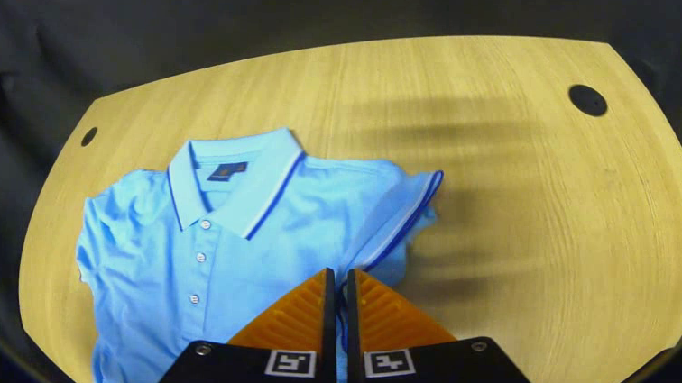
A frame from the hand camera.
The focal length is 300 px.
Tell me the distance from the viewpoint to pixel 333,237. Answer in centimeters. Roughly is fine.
22 centimeters
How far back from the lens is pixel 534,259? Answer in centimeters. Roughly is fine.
18 centimeters
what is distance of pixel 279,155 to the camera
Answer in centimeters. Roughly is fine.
26 centimeters
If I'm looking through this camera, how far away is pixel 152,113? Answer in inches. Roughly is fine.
15 inches
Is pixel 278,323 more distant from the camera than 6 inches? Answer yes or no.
no
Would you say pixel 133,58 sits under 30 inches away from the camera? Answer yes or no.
yes
